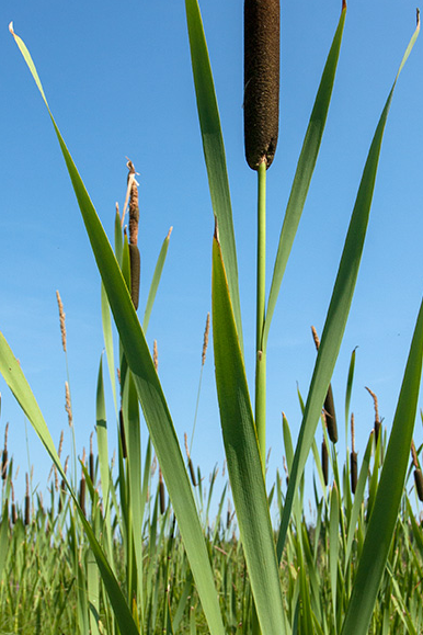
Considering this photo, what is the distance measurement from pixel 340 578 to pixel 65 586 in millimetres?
1552

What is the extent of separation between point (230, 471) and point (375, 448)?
1.09 metres

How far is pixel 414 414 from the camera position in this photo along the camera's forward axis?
643 millimetres

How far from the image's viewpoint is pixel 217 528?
9.28ft

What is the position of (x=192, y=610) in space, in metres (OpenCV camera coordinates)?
(-0.04, 0.67, 1.60)

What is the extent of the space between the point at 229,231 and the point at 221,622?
38cm

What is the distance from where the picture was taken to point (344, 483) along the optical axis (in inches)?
65.1

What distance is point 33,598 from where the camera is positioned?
2.77 meters

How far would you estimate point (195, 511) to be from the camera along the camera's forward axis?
0.66 m

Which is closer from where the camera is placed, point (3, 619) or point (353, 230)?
point (353, 230)

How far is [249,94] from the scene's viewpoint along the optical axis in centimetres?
78

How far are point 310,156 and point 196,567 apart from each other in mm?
433

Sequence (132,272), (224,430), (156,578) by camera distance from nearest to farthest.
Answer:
(224,430) < (132,272) < (156,578)

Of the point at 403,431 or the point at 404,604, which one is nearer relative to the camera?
the point at 403,431

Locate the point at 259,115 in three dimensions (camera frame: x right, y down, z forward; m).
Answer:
(0.05, -0.21, 0.77)

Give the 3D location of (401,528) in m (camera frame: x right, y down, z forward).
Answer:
(0.59, 0.66, 2.20)

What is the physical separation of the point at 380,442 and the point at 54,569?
2.07 metres

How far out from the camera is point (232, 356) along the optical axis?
2.01 ft

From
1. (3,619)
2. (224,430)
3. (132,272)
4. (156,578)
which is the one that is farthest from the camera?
(3,619)

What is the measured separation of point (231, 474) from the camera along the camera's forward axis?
2.08 ft

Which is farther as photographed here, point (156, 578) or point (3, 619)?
point (3, 619)

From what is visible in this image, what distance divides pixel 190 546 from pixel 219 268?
258 mm

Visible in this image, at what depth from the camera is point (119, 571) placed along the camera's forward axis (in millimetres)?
1621
